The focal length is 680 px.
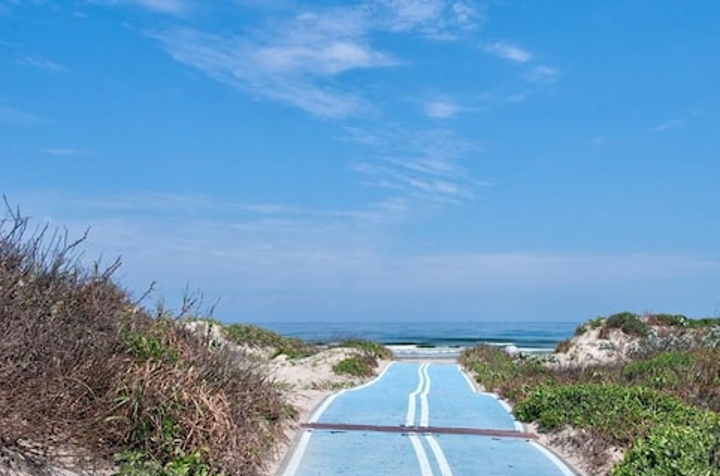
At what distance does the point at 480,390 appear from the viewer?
65.8ft

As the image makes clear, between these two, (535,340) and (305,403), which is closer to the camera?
(305,403)

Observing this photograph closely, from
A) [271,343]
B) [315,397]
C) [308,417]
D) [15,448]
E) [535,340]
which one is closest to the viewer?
[15,448]

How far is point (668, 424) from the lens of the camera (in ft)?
30.6

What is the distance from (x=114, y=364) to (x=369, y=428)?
5877 millimetres

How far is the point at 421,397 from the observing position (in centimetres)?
1772

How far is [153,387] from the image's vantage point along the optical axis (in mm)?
8065

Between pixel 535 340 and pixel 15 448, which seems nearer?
pixel 15 448

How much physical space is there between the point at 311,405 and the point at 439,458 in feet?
17.5

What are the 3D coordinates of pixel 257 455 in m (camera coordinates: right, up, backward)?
(-1.34, -2.87, -8.89)

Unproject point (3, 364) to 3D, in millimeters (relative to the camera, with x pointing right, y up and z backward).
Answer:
(-3495, -1258, -6879)

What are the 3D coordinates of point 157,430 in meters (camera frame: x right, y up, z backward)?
(-2.29, -2.19, -7.78)

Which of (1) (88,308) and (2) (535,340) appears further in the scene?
(2) (535,340)

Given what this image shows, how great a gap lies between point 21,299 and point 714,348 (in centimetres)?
1867

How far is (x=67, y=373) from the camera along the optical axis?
748 centimetres

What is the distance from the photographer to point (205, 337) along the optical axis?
10.6 m

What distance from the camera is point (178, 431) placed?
7900 millimetres

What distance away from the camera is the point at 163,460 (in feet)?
25.1

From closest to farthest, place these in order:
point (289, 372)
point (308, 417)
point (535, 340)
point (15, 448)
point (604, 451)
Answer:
point (15, 448) < point (604, 451) < point (308, 417) < point (289, 372) < point (535, 340)

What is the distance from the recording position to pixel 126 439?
7.66 m

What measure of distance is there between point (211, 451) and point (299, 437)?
12.4 feet

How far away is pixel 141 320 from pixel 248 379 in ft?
6.36

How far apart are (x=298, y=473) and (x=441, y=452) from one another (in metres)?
2.60
